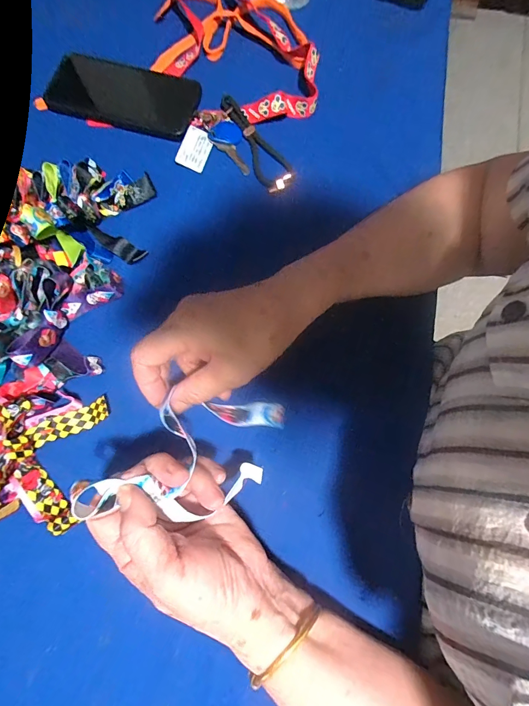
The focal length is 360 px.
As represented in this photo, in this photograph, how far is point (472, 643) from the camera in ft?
0.521

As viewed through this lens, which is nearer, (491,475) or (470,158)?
(491,475)

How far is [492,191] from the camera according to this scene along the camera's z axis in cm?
30.8

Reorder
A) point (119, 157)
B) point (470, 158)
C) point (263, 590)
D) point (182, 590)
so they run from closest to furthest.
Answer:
1. point (182, 590)
2. point (263, 590)
3. point (119, 157)
4. point (470, 158)

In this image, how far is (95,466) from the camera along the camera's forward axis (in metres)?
0.314

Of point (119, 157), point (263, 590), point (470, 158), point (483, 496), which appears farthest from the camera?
point (470, 158)

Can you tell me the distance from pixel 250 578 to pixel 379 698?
0.376 ft

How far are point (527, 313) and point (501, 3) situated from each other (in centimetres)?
243.0

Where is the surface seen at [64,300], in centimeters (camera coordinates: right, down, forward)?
(-18.9, -4.9, 33.7)

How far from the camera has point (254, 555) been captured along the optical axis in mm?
252

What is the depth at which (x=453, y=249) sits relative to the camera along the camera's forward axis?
315 mm

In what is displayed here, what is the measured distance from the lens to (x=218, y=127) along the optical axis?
1.312ft

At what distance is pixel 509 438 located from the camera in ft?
0.597

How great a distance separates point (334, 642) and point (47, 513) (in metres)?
0.245

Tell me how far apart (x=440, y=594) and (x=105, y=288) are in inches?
13.40

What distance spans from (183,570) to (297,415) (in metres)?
0.167

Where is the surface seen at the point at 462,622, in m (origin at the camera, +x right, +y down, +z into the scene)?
(0.091, 0.124, 0.164)

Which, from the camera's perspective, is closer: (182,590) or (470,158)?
(182,590)

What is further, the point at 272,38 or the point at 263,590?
the point at 272,38

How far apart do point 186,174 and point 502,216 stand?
313 mm

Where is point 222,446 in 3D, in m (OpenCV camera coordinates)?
(-0.038, 0.084, 0.322)

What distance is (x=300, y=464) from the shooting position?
32.4 cm

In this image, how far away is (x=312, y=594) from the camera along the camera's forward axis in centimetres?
29.7
